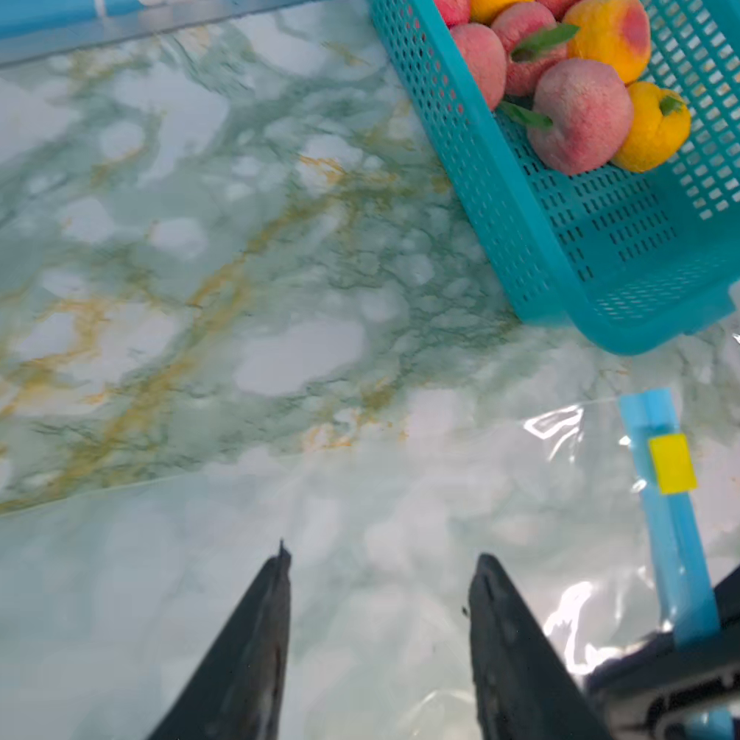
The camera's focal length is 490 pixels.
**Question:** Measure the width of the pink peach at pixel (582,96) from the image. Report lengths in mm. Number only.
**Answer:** 70

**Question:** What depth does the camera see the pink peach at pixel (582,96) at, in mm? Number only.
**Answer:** 348

